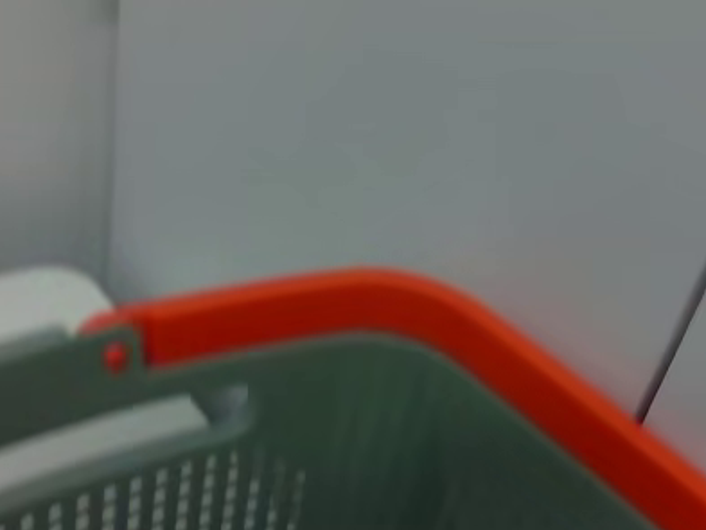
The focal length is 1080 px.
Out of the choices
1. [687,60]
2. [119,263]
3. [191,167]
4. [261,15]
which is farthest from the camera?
[119,263]

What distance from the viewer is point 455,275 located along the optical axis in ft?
1.38

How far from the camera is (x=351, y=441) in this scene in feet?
1.41

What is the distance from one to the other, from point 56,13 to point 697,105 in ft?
1.33

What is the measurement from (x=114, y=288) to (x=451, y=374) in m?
0.35

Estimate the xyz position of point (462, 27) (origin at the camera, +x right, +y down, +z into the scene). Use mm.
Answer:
(39, -83, 390)

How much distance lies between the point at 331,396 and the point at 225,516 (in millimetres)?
66

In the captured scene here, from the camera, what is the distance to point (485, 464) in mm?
401

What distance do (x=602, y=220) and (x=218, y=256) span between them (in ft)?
0.88

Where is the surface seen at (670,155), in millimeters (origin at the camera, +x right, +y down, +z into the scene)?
(96, -33, 329)

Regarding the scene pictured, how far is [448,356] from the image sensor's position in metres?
0.40

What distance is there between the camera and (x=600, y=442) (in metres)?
0.36

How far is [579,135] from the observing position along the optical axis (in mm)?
356

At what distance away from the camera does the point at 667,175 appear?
0.33 meters

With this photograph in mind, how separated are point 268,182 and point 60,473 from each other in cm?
19.0

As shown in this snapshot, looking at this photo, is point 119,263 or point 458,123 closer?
point 458,123

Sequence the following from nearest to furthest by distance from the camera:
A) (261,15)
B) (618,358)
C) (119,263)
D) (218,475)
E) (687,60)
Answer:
1. (687,60)
2. (618,358)
3. (218,475)
4. (261,15)
5. (119,263)

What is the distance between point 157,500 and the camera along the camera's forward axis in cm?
40.2

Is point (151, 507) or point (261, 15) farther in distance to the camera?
point (261, 15)

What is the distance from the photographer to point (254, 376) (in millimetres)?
393

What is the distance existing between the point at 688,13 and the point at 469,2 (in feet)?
0.30

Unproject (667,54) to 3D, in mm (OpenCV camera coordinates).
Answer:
(92, -61, 323)

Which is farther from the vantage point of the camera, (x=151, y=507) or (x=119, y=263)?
(x=119, y=263)
